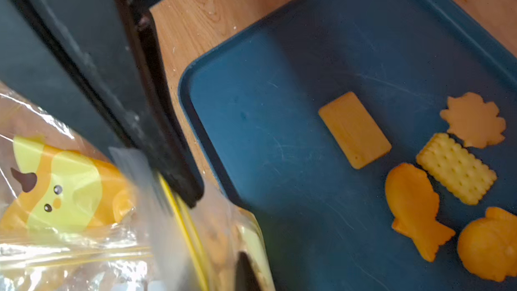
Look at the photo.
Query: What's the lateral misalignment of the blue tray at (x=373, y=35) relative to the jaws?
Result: About 5.9 inches to the right, I think.
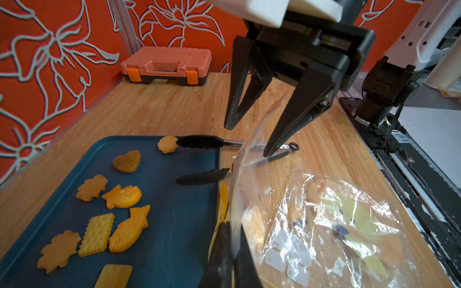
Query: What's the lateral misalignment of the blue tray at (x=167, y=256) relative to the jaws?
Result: About 3.5 inches to the left, I think.
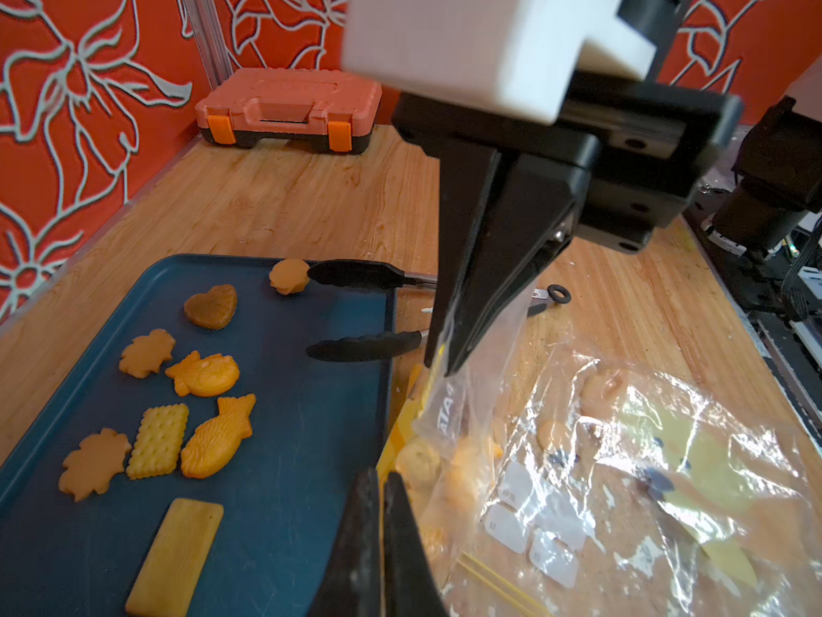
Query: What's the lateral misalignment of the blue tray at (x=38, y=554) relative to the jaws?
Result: About 8.6 inches to the left, I think.
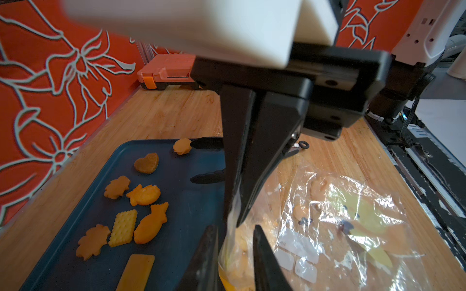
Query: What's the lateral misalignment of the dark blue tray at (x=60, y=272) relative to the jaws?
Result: About 9.8 inches to the left, I think.
